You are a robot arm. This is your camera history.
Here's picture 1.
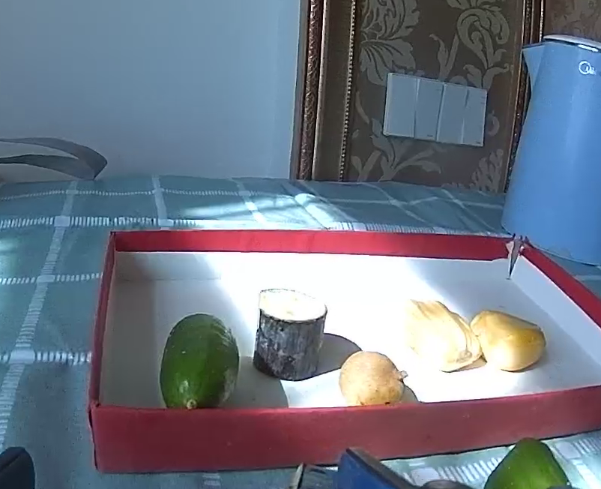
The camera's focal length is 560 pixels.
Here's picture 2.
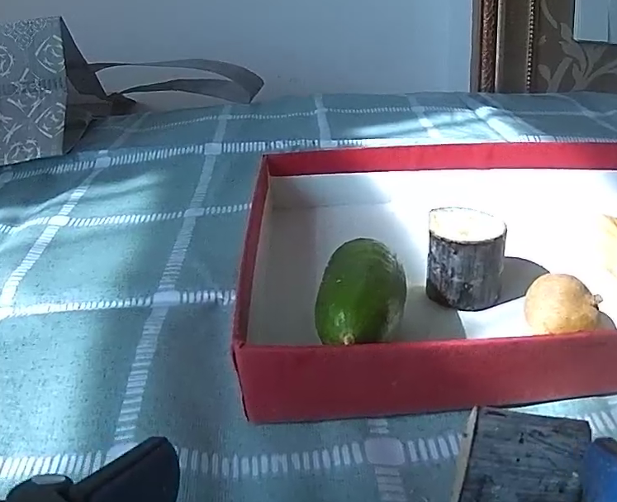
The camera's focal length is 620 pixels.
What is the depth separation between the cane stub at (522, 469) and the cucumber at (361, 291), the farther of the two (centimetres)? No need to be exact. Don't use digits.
Six centimetres
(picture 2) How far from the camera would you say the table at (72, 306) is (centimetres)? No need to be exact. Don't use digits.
Twenty-eight centimetres
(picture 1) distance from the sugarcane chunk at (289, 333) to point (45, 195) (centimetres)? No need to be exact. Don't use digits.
Thirty-seven centimetres
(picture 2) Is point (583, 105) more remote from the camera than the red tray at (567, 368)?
Yes
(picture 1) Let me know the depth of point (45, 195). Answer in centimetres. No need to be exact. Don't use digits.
Fifty-one centimetres
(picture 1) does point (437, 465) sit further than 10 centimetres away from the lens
Yes
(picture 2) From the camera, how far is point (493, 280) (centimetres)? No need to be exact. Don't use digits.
Twenty-five centimetres
